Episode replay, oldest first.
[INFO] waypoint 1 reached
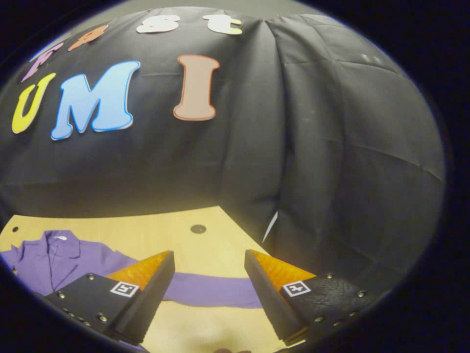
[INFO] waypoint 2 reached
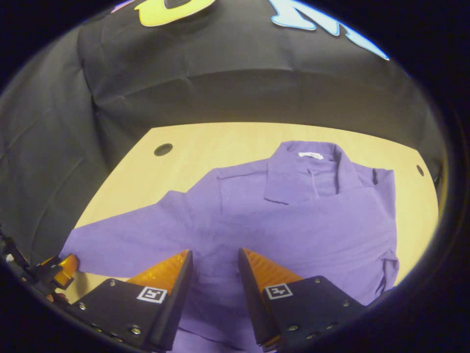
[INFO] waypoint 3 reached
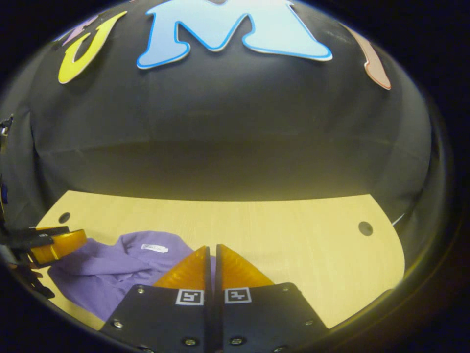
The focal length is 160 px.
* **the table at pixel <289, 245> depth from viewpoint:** 265 millimetres
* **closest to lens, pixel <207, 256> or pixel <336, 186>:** pixel <207, 256>
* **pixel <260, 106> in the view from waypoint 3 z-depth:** 247 millimetres
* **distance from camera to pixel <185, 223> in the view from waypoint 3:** 311 millimetres
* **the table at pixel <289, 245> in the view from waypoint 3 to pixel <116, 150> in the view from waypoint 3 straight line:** 451 millimetres
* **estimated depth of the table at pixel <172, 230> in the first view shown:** 443 millimetres
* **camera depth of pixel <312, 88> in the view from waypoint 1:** 503 millimetres
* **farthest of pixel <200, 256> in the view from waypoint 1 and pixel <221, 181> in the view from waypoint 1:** pixel <221, 181> in the view from waypoint 1
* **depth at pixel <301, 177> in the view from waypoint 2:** 278 millimetres
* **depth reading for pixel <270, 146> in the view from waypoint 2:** 362 millimetres
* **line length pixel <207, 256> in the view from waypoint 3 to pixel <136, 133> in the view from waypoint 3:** 302 millimetres
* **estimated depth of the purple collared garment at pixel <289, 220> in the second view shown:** 214 millimetres
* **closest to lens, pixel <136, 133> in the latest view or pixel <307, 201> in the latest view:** pixel <136, 133> in the latest view
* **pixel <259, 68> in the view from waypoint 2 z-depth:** 306 millimetres
